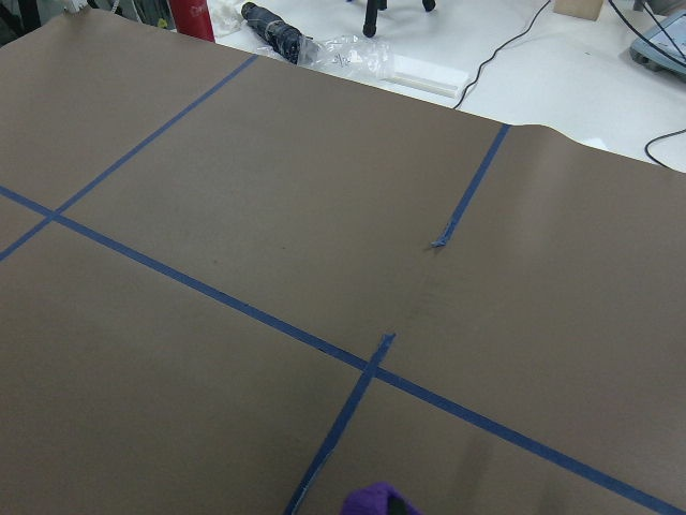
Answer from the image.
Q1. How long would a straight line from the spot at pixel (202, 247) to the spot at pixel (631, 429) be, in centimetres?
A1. 42.9

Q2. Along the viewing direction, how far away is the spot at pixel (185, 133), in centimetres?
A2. 65.9

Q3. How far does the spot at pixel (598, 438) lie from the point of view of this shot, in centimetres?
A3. 39.1

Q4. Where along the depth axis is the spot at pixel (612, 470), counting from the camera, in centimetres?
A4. 37.4

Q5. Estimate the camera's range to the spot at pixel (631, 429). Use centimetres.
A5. 39.4

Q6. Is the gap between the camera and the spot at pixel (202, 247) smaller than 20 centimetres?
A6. No.

